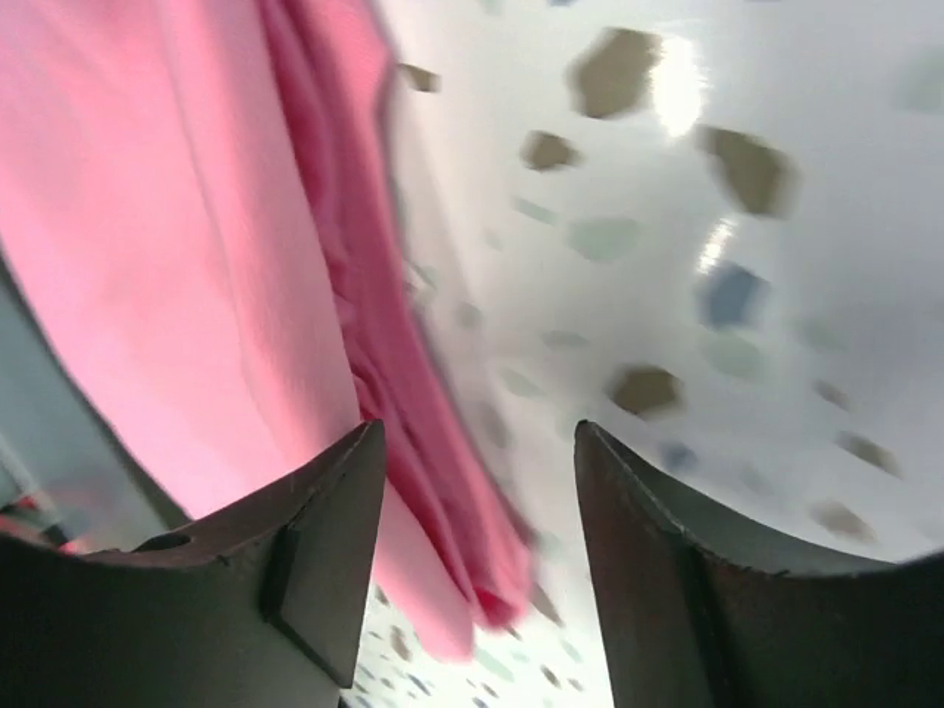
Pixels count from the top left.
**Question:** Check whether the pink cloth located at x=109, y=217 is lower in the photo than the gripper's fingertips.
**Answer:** No

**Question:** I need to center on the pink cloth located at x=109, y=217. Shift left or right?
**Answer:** Left

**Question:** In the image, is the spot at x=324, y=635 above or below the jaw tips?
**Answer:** Below

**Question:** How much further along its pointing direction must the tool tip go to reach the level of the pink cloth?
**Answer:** 3.0 inches

